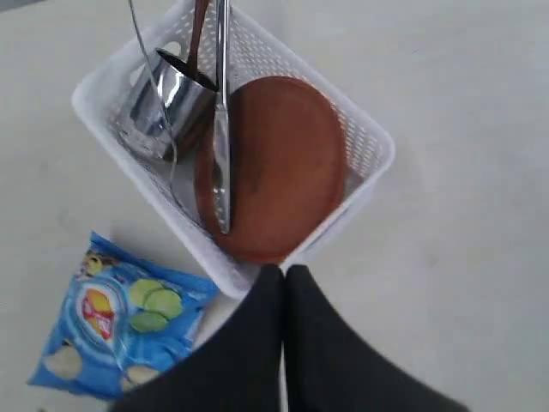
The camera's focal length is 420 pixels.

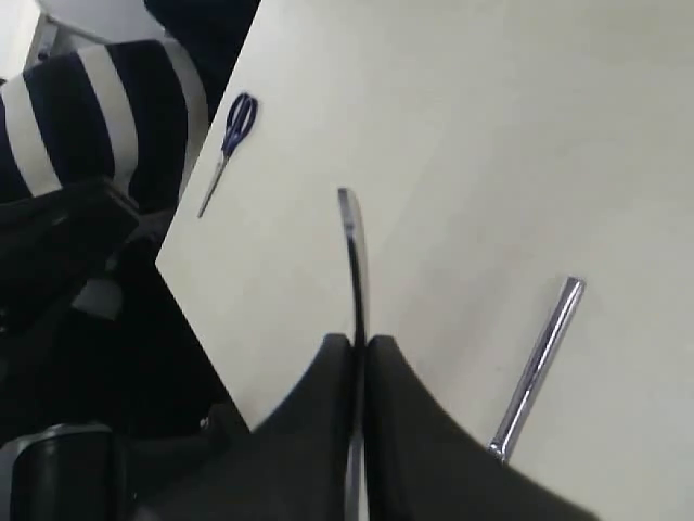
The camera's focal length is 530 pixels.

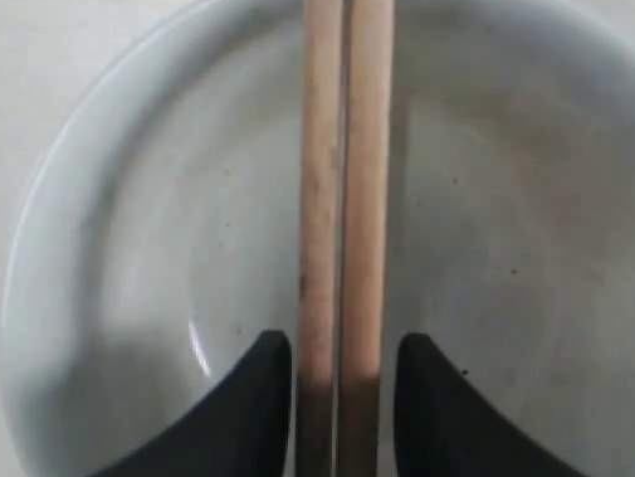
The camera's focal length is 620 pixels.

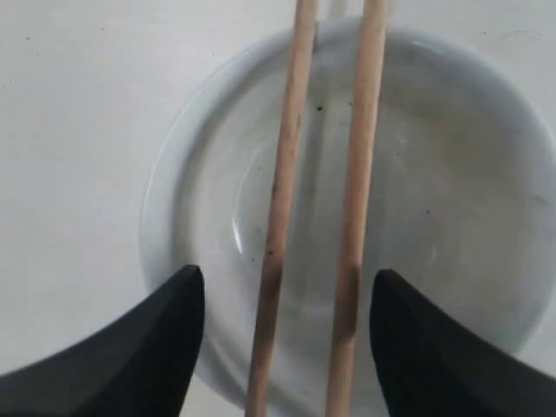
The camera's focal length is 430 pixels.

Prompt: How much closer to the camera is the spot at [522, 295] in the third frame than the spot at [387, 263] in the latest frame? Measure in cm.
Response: 2.7 centimeters.

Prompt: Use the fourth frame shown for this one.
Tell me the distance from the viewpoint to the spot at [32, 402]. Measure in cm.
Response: 5.3 centimeters.

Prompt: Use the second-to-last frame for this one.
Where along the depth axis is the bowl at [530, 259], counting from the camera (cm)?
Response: 14.9 centimeters.

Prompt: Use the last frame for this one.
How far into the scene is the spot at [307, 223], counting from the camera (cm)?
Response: 17.7 centimeters.

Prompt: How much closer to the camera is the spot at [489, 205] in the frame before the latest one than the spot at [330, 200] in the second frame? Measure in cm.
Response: 33.8 centimeters.

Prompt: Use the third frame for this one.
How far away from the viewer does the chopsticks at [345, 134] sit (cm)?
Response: 10.0 centimeters.

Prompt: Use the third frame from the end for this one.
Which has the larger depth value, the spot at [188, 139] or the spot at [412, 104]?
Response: The spot at [188, 139].

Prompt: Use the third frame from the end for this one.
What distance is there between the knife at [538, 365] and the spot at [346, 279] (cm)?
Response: 18.3 centimeters.

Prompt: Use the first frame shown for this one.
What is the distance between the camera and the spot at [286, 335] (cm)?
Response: 9.7 centimeters.

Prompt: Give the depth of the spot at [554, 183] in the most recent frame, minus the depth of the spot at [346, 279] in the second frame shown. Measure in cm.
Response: -32.4 centimeters.

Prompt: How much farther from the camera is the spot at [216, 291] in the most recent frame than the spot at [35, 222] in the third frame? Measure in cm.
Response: 5.7 centimeters.

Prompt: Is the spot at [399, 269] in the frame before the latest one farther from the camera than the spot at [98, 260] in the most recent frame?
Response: No.

